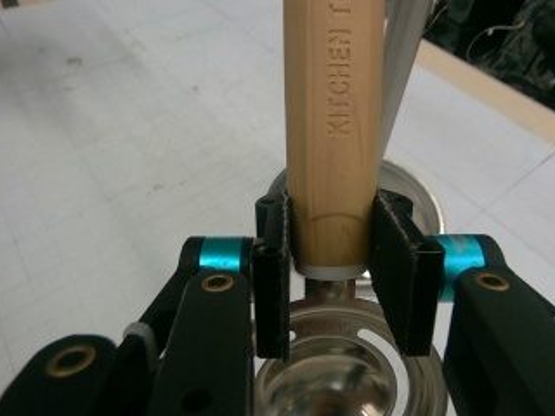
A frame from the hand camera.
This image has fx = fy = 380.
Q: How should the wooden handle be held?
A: Firmly, with even pressure on both sides.
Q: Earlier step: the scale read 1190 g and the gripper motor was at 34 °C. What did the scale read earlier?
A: The scale read 1190 g.
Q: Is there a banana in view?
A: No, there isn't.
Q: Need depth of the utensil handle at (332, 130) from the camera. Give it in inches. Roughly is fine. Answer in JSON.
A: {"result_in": 4}
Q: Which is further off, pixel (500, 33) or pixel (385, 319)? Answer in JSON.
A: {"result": "pixel (500, 33)"}
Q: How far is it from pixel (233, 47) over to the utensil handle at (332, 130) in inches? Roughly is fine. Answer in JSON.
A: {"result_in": 17}
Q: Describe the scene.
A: A black gripper with teal joints is holding a wooden handle with lettering pressed into it. Shiny metal kitchenware sits below and behind it, on a pale surface with faint lines. Some dark items are visible in the top right corner.
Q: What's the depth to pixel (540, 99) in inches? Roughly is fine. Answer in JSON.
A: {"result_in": 56}
